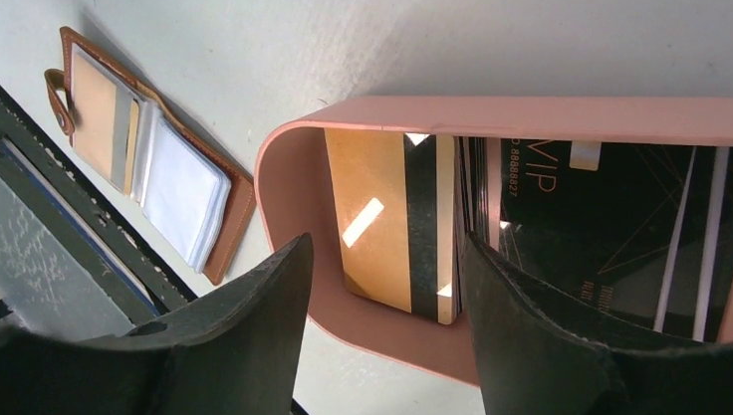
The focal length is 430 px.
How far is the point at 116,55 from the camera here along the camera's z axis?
0.264 m

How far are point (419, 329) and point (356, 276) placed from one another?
0.037 meters

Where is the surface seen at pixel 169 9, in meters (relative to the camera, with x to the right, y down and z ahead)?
(-0.100, -0.101, 0.220)

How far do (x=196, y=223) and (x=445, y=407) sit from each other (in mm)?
187

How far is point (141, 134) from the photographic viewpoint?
269 millimetres

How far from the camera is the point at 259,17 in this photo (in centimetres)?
19.1

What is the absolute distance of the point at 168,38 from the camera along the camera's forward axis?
0.231m

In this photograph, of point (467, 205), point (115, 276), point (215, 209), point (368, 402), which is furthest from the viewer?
point (115, 276)

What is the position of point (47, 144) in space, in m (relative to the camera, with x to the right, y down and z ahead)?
(-0.272, -0.054, 0.378)

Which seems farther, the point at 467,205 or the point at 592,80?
the point at 467,205

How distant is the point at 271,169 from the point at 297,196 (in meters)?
0.021

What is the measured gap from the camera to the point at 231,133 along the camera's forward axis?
237mm

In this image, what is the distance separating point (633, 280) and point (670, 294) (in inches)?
0.46

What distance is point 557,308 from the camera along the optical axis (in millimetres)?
83

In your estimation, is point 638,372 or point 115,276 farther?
point 115,276

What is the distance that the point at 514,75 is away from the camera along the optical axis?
0.142m

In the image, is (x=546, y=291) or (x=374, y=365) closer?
(x=546, y=291)

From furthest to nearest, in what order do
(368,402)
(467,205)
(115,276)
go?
1. (115,276)
2. (368,402)
3. (467,205)

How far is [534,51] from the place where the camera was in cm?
13.5

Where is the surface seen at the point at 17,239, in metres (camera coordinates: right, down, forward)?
(-0.416, 0.038, 0.534)

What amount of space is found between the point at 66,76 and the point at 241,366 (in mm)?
290

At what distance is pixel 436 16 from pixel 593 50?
5.3 cm

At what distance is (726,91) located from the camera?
0.369 ft
